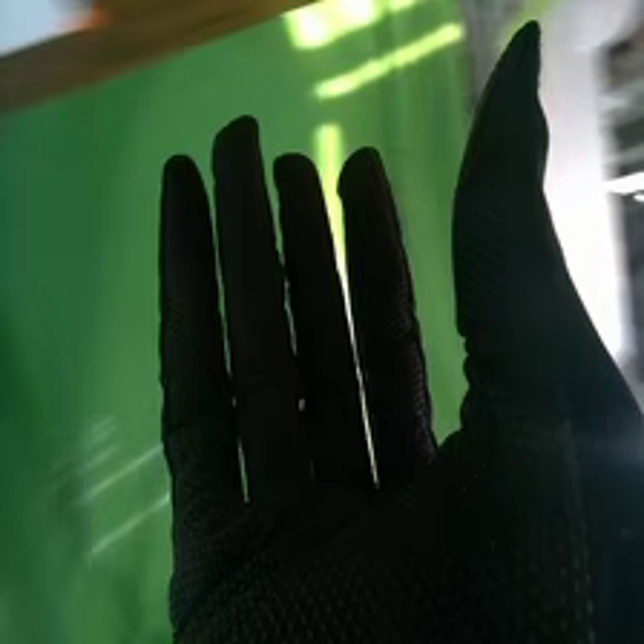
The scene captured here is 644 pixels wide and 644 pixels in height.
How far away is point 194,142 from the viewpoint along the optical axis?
0.385 m

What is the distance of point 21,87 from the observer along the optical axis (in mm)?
286

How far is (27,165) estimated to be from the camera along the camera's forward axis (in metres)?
0.325

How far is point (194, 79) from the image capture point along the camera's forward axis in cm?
37.5

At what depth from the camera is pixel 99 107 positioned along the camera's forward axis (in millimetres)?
342

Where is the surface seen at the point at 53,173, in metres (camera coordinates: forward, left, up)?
(0.335, 0.283, 0.085)

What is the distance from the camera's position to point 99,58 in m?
0.300

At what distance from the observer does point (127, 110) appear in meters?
0.354

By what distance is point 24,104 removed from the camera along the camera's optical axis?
12.01 inches

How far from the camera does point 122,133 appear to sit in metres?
0.356
